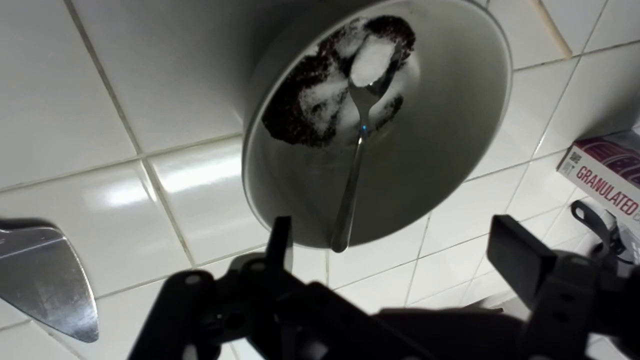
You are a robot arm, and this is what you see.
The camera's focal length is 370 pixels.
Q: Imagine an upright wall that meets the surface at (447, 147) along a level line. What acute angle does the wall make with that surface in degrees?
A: 17
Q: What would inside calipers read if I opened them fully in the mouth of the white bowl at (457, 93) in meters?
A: 0.139
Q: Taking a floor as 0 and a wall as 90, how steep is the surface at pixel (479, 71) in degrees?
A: 73
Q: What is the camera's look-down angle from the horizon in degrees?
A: 44
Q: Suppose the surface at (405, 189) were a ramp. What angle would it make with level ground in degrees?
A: 73
